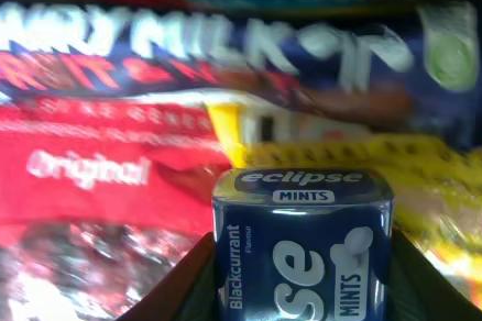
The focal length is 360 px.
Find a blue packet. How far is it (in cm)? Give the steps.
Pixel: (303, 219)
Edge pixels: (217, 247), (390, 247)
Apparent span = 390 - 217 = 173 px
Physical span ≈ 3.4 cm
Distance from the camera = focal length × physical span / apparent span = 360 × 3.4 / 173 = 7.1 cm
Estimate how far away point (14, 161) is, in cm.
10.1
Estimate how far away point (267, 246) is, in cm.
7.0
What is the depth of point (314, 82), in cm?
7.5
